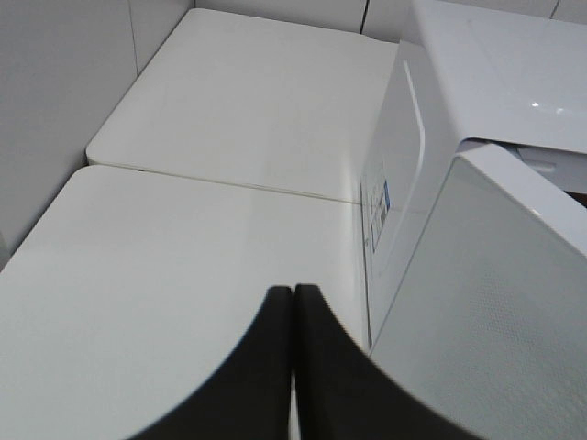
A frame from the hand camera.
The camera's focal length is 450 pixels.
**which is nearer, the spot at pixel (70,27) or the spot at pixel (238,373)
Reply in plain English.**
I'd say the spot at pixel (238,373).

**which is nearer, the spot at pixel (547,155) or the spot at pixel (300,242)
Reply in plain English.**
I'd say the spot at pixel (547,155).

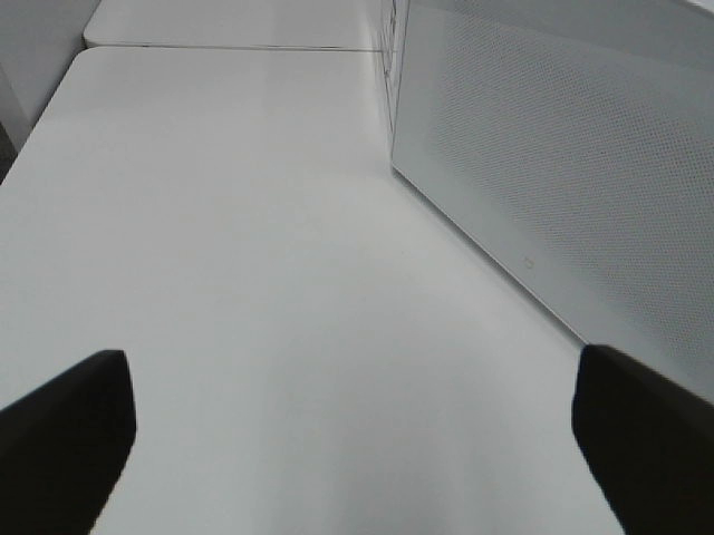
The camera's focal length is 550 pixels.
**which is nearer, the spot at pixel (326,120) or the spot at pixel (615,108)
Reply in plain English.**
I'd say the spot at pixel (615,108).

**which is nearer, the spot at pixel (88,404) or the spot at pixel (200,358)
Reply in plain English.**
I'd say the spot at pixel (88,404).

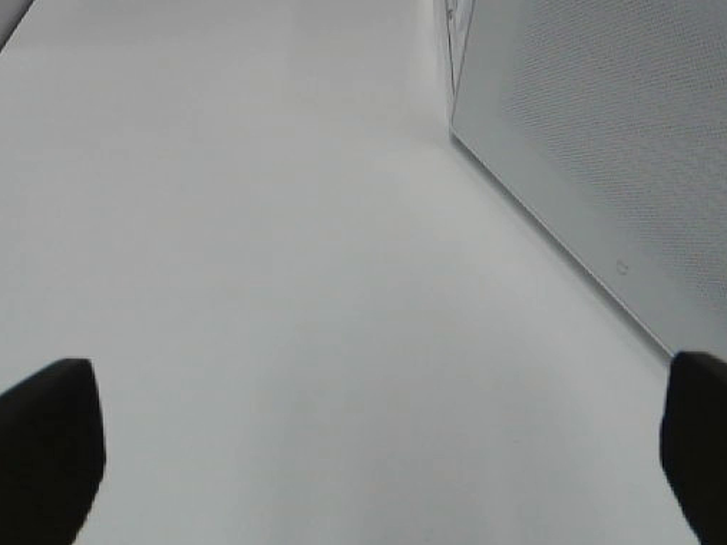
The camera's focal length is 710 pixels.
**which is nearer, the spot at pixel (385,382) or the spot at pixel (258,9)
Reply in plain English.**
I'd say the spot at pixel (385,382).

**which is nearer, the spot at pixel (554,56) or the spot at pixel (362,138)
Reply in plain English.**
I'd say the spot at pixel (554,56).

